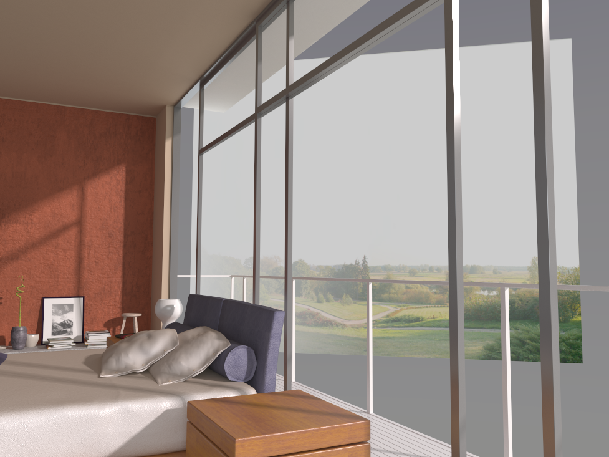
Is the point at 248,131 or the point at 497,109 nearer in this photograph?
the point at 497,109

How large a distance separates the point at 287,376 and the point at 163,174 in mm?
3776

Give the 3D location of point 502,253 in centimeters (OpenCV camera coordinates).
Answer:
(783, 98, 2185)

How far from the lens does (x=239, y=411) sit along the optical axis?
229cm

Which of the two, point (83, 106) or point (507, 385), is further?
point (83, 106)

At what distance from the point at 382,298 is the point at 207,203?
8739mm

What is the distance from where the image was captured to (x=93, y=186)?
6.86m

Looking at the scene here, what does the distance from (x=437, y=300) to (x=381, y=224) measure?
3.83 m

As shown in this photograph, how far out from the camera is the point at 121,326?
690 centimetres

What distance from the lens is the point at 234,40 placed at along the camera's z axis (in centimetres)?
485

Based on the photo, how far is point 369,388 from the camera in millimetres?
4172

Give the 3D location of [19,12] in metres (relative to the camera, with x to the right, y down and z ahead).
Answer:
(-2.24, -1.70, 4.34)

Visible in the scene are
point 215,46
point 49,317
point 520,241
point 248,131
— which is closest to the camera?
point 215,46

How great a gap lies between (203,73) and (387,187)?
17.9m

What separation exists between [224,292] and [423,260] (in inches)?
340

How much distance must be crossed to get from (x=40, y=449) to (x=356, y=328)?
2109cm

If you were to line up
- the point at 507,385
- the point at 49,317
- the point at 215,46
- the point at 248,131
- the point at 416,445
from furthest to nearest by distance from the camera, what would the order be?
the point at 248,131 → the point at 49,317 → the point at 215,46 → the point at 416,445 → the point at 507,385

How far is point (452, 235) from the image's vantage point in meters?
2.31

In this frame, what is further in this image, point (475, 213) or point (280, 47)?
point (475, 213)

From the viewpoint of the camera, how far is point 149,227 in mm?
7144

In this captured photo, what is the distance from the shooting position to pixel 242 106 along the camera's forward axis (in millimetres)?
24691

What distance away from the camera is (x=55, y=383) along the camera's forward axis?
2812 millimetres

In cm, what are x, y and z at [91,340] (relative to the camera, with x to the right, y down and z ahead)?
(-241, 126, 624)
